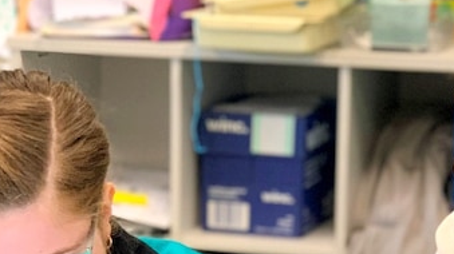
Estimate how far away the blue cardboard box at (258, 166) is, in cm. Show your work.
Edge pixels: (266, 96), (266, 235)
Physical size ≈ 29.6 cm
Size in the image = 235 - 96 = 139 px
Focal length ≈ 1280 px
Distance from the camera = focal length * physical size / size in the image = 1280 * 29.6 / 139 = 272.6 cm
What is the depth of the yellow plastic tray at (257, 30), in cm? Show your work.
Edge pixels: (193, 31), (340, 35)
Physical size ≈ 28.9 cm
Size in the image = sqrt((340 - 193)^2 + (35 - 31)^2) = 147 px
Distance from the camera = focal length * physical size / size in the image = 1280 * 28.9 / 147 = 251.6 cm
